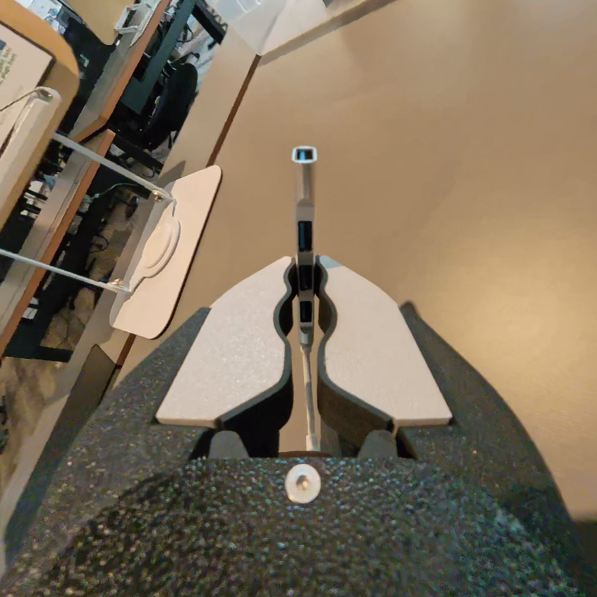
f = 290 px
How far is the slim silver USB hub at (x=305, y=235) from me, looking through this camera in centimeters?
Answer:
~10.5 centimetres
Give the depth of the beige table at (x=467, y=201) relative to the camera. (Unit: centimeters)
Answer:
~16.3 centimetres
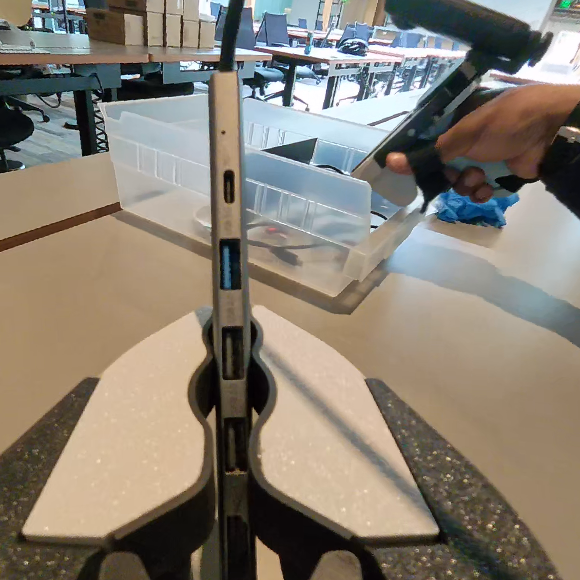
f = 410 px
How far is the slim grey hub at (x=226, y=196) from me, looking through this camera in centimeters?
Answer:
~10.4 centimetres
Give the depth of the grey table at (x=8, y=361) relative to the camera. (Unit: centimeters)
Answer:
~23.3 centimetres
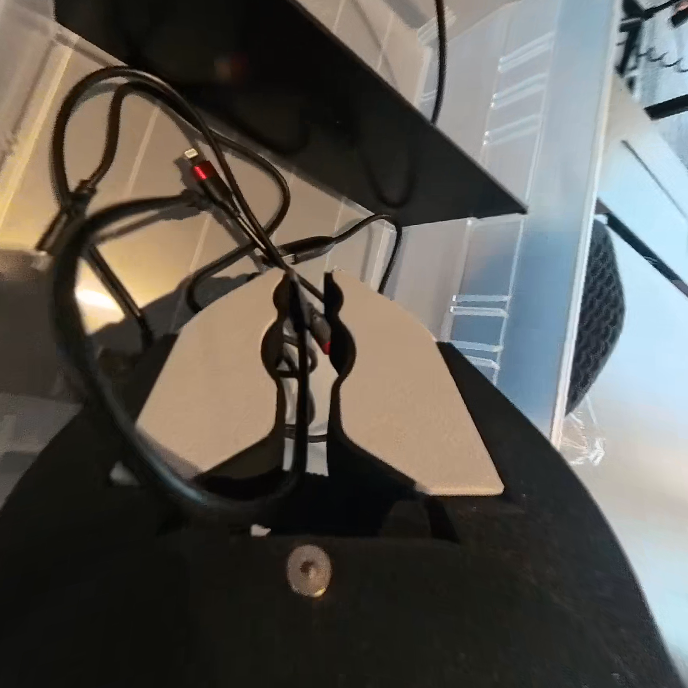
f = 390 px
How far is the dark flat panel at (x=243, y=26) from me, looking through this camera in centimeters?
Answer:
~10.4 centimetres
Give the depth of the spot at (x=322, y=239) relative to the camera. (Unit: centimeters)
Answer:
~18.9 centimetres
